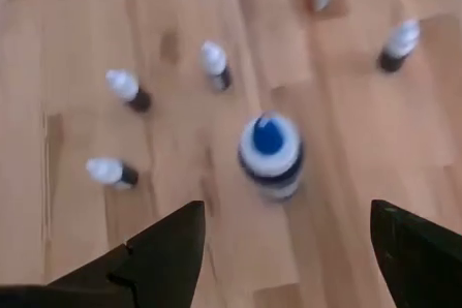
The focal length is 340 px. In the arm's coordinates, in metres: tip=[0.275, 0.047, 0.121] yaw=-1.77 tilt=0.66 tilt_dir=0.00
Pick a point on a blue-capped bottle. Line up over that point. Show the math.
Blue-capped bottle: pixel (271, 156)
Where the gripper would land: (303, 237)
Error right in the image ≈ -0.011 m
Error up in the image ≈ 0.030 m
Image right, in the arm's axes = (cos(yaw), sin(yaw)) = (cos(-1.77), sin(-1.77)) = (-0.198, -0.980)
Image up, in the arm's axes = (-sin(yaw), cos(yaw)) = (0.980, -0.198)
Move = error right × image right + error up × image up = -0.011 × (-0.198, -0.980) + 0.030 × (0.980, -0.198) = (0.032, 0.005) m
New position = tip + move = (0.275, 0.047) + (0.032, 0.005) = (0.307, 0.052) m
Distance to move = √(0.032² + 0.005²) = 0.032 m
Lined up to begin with (within 0.02 m)? 0.032 ≥ 0.02, so no
